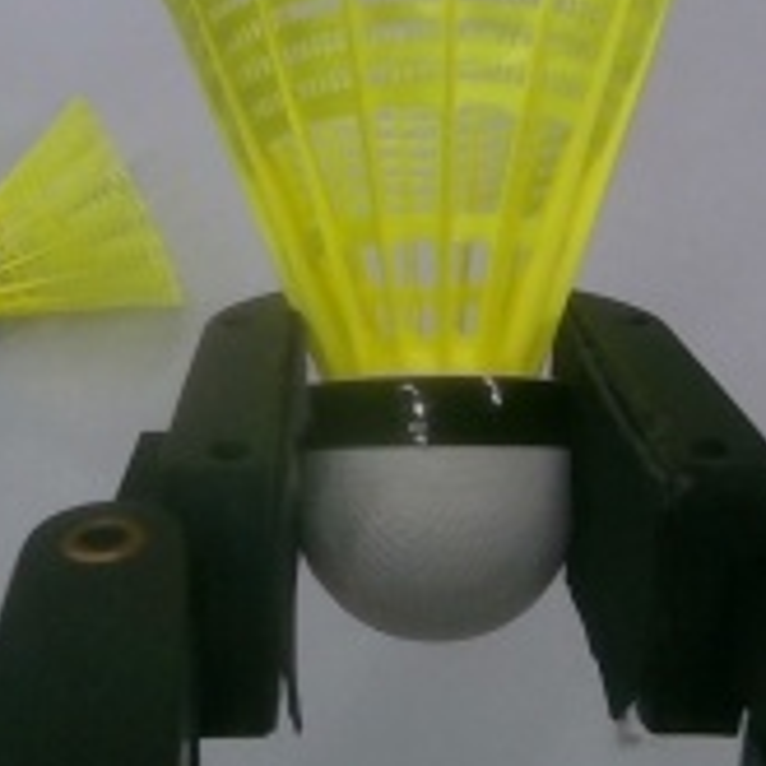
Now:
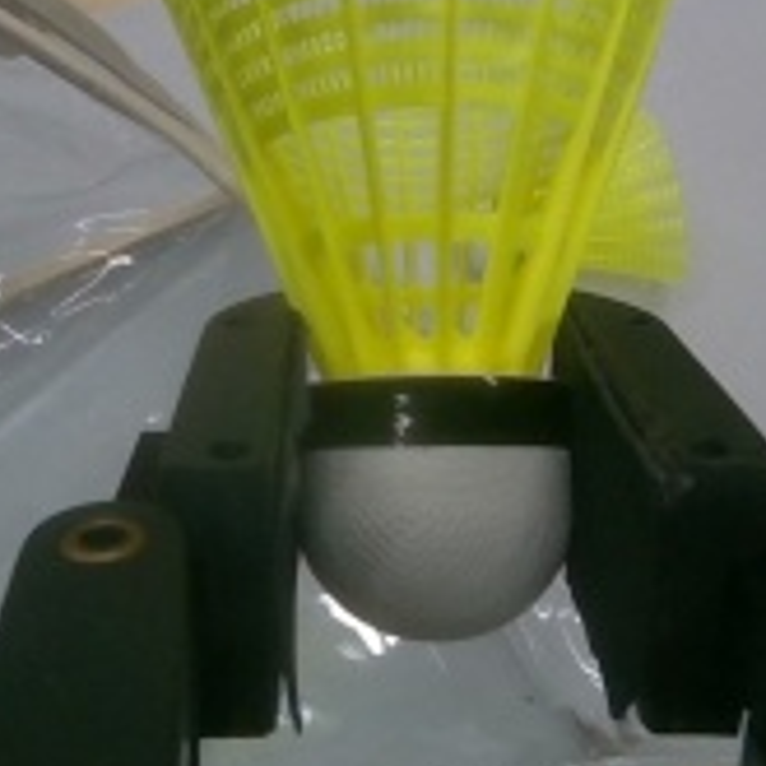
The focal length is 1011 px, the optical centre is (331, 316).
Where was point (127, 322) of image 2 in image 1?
out of view
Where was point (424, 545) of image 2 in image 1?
moved
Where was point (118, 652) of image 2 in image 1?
on the gripper
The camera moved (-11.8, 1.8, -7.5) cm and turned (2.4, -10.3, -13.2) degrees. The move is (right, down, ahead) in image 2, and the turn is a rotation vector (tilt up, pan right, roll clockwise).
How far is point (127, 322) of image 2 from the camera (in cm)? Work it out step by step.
Match in image 1: out of view, so can't triangulate
Depth ≈ 36.3 cm
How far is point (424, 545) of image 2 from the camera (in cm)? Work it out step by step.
Match in image 1: it moved, so can't triangulate
Depth ≈ 8.6 cm
